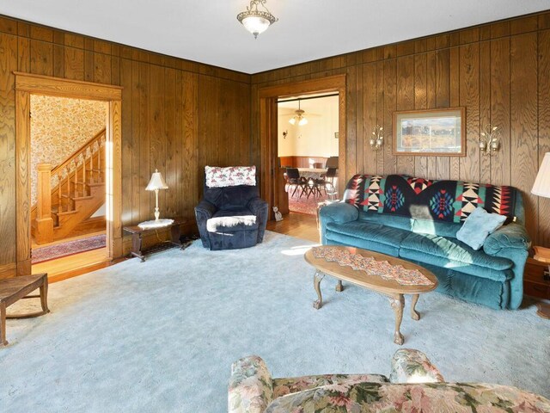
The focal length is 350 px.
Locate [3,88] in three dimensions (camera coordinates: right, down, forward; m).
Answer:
(-2.71, -1.18, 3.45)

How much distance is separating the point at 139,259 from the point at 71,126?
140 inches

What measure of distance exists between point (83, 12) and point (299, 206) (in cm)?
582

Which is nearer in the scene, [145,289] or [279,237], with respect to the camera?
[145,289]

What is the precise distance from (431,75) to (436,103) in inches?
13.6

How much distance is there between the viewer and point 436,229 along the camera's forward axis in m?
3.65

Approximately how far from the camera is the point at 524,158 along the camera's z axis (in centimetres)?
353

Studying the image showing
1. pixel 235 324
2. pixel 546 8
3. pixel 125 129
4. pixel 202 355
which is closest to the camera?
pixel 202 355

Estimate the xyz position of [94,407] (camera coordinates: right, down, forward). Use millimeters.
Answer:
(-938, 1045, 1799)

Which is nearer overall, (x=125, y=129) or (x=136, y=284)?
(x=136, y=284)

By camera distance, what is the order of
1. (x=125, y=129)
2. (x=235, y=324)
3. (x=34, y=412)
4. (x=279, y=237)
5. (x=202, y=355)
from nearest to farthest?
1. (x=34, y=412)
2. (x=202, y=355)
3. (x=235, y=324)
4. (x=125, y=129)
5. (x=279, y=237)

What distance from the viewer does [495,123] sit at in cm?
368

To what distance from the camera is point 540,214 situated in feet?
11.3

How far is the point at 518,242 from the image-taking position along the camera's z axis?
277cm

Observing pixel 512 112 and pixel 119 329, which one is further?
pixel 512 112

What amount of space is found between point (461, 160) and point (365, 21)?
187 centimetres

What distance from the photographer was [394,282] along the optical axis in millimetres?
2439

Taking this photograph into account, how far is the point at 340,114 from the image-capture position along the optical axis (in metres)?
4.95

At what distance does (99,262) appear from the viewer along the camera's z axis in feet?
13.9

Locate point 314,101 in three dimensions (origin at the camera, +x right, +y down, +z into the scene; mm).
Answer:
(1220, -3213, 10539)

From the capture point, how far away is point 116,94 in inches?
170

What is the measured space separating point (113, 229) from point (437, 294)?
12.5 ft

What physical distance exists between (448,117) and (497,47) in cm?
80
